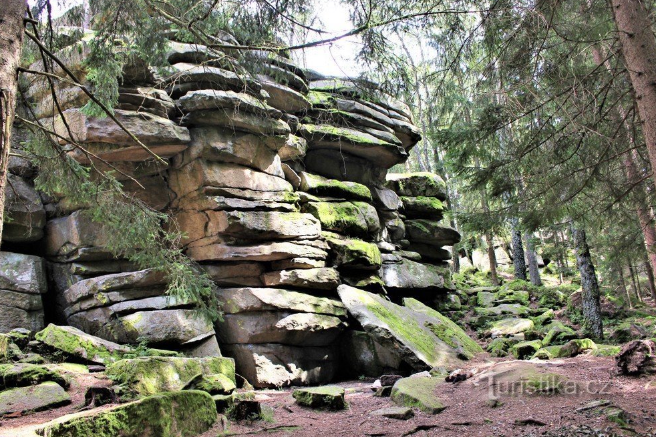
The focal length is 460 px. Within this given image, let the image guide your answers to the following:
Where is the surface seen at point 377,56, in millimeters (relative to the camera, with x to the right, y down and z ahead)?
(644, -2101, 5955)

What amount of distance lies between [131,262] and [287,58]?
607cm

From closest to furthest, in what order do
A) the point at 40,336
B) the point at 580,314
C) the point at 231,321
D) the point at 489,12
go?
the point at 489,12
the point at 40,336
the point at 231,321
the point at 580,314

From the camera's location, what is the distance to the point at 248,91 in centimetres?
992

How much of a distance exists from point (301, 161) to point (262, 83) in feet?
10.2

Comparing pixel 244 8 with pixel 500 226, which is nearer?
pixel 244 8

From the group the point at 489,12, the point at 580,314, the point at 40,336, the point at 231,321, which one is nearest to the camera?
the point at 489,12

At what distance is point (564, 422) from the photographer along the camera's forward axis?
4767 mm

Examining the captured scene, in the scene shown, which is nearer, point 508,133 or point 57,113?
point 508,133

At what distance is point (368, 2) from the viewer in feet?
19.0

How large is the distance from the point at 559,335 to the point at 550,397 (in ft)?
18.2

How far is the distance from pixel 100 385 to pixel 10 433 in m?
1.44

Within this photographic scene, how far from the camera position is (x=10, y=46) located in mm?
3881

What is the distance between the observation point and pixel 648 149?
4.93 meters

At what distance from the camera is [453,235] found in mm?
15376

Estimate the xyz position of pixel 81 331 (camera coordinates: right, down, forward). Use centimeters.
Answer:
(-441, 202, 822)

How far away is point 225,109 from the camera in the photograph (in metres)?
9.93

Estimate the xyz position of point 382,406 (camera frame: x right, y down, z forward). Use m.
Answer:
(0.79, 2.73, 6.66)

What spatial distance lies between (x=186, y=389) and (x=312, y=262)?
17.4 feet

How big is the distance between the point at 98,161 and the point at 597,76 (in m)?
8.93

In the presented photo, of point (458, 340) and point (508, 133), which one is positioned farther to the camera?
point (458, 340)

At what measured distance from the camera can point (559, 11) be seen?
6.30 m

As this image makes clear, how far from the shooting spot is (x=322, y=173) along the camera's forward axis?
1300cm
